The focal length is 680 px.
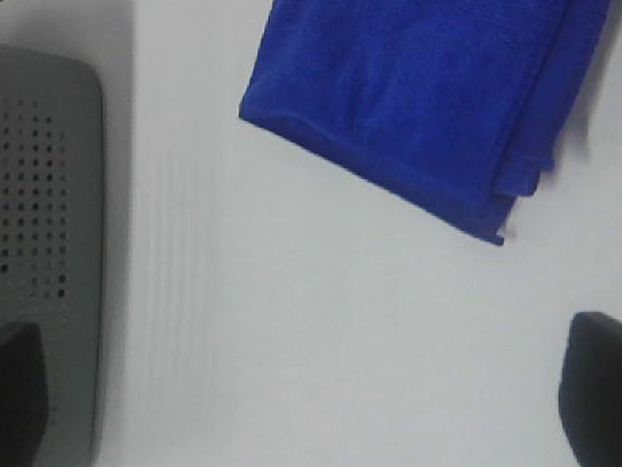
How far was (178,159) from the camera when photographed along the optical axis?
48.7cm

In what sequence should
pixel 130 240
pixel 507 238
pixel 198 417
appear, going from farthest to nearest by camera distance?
pixel 130 240, pixel 198 417, pixel 507 238

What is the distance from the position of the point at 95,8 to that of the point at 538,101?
42.4 centimetres

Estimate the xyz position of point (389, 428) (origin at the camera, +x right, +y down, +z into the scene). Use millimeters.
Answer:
(40, 98, 354)

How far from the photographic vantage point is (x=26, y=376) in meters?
0.112

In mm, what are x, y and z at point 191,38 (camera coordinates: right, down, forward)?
(-86, -140, 480)

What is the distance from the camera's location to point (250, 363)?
1.404 feet

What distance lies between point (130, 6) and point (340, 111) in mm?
275

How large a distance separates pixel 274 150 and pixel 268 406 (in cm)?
15.5

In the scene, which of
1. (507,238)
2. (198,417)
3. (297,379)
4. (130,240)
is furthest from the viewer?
(130,240)

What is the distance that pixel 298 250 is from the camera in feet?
1.316

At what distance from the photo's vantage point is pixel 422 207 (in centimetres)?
33.4

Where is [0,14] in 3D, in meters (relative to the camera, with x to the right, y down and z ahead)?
(-0.326, -0.230, 0.700)

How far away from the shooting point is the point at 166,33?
503 millimetres

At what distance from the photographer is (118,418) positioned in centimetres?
53.2

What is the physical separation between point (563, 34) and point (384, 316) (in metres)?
0.162

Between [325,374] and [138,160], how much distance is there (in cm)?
23.9

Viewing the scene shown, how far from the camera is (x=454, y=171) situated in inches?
12.08

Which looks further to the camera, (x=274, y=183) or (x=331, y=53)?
(x=274, y=183)

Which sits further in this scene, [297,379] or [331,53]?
[297,379]

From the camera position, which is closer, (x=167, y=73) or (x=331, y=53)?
(x=331, y=53)

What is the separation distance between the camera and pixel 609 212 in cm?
28.4

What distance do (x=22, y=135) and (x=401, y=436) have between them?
1.129 ft
